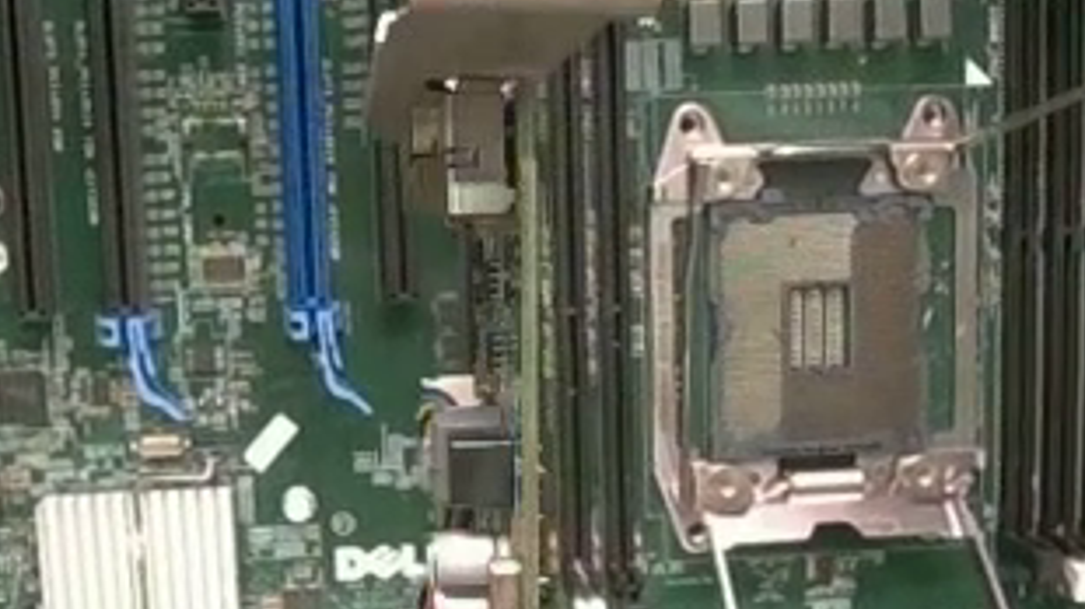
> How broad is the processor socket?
77 mm.
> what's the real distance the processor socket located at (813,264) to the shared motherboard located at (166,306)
147 mm.
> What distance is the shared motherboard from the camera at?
311 mm.
